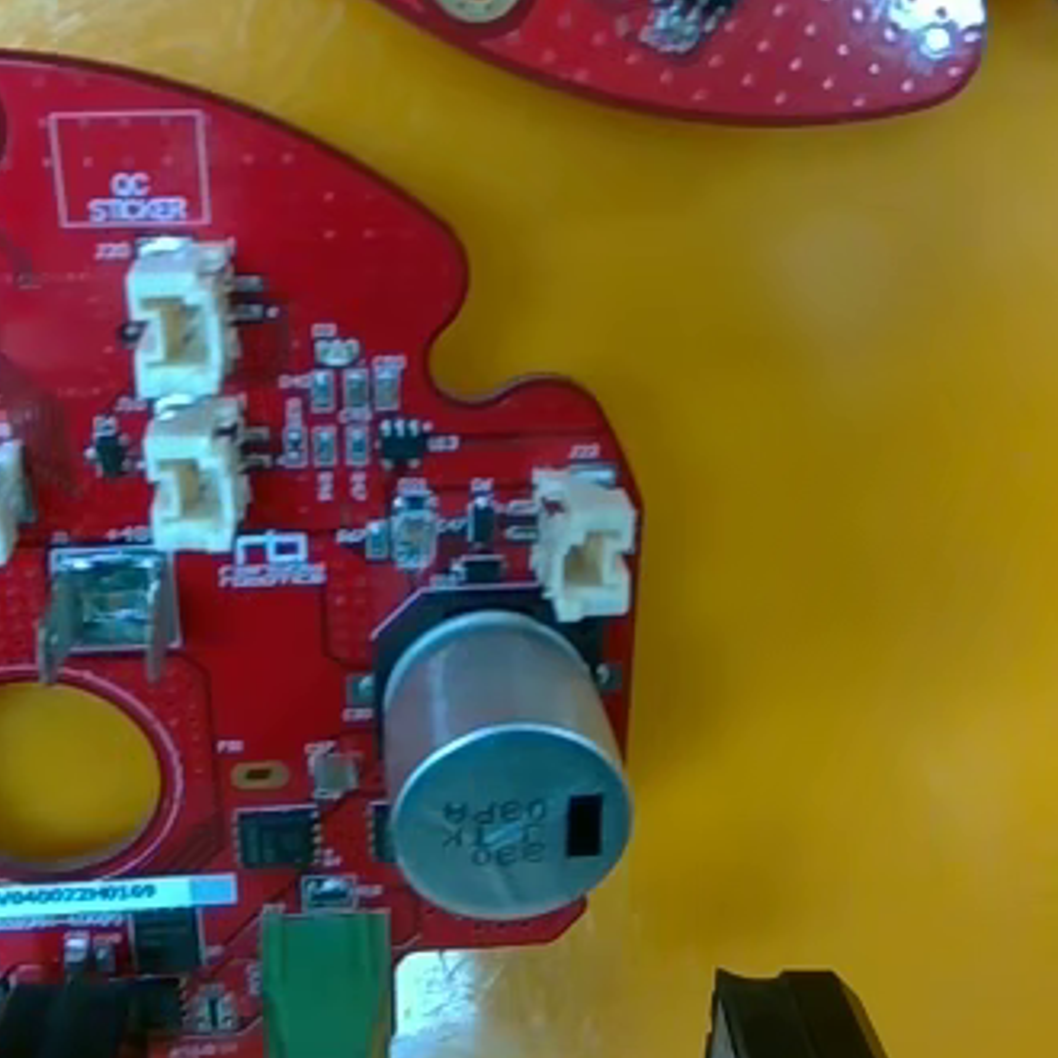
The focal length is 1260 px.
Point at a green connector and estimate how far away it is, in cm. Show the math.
Location: (328, 1046)
Endpoints: (264, 1045), (392, 1045)
Apparent span = 392 - 264 = 128 px
True span ~ 1.0 cm
Distance = focal length * true span / apparent span = 1260 * 1.0 / 128 = 9.8 cm
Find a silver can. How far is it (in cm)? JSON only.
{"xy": [501, 774], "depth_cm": 8.0}
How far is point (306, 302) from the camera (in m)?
0.084
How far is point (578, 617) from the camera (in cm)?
8.6
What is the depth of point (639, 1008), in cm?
11.5
